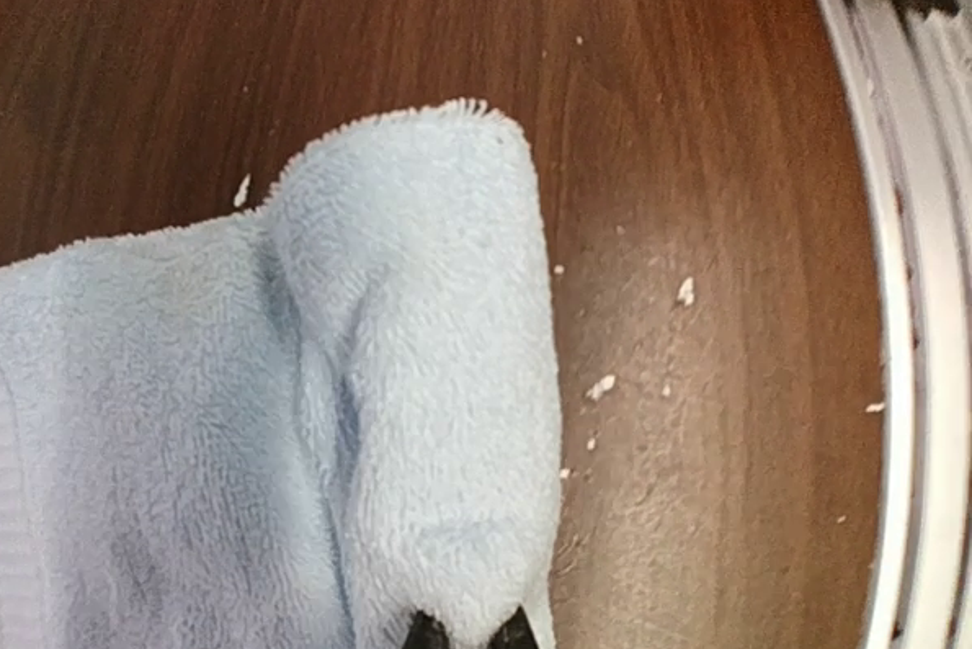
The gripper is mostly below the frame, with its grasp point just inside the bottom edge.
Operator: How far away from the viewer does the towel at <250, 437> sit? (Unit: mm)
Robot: 110 millimeters
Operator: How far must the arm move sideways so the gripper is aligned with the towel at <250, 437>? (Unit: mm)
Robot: 47 millimeters to the left
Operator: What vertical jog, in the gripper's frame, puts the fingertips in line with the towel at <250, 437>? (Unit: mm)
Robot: 24 millimeters up
